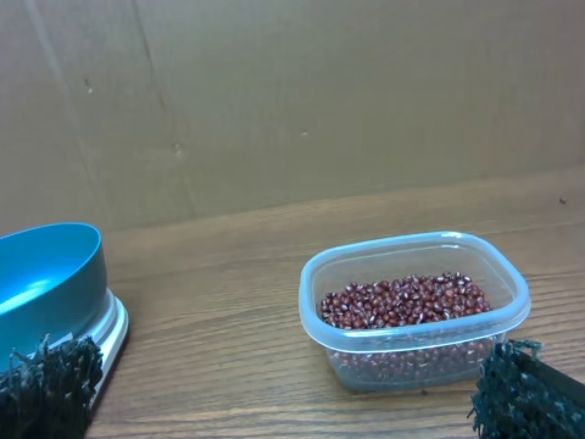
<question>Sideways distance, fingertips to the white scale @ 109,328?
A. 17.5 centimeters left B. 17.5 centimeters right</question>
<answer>A</answer>
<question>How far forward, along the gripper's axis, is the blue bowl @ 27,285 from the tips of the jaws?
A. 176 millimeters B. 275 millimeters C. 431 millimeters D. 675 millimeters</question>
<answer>B</answer>
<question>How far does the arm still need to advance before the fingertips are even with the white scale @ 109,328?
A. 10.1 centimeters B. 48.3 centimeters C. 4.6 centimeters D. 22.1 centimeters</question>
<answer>D</answer>
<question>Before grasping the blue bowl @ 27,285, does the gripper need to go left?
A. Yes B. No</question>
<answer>A</answer>
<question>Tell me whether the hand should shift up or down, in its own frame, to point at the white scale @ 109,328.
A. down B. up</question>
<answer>A</answer>
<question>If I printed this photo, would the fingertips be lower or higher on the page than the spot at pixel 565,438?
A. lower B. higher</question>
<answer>B</answer>
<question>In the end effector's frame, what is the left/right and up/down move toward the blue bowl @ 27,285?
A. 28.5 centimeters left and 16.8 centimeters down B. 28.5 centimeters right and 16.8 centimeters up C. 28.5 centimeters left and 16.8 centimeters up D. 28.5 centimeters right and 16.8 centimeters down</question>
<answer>A</answer>
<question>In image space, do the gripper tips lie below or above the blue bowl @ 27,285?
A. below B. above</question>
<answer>A</answer>
